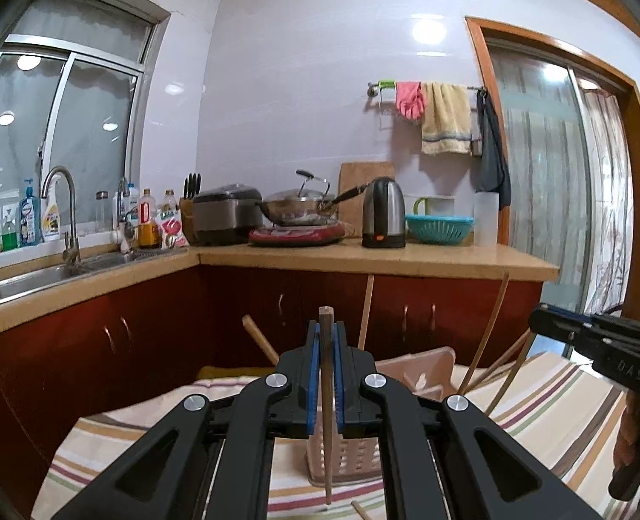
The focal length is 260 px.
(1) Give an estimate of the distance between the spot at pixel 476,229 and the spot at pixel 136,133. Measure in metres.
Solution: 1.740 metres
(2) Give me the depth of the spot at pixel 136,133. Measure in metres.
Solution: 1.062 metres
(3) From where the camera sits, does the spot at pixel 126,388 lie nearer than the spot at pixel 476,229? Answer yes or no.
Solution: yes
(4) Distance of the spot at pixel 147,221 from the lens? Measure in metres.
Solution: 0.980 metres
